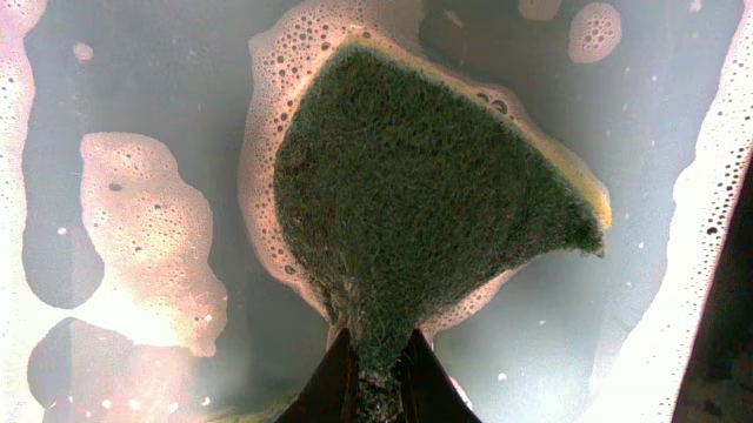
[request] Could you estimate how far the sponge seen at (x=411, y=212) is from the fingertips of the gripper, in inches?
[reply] 1.5 in.
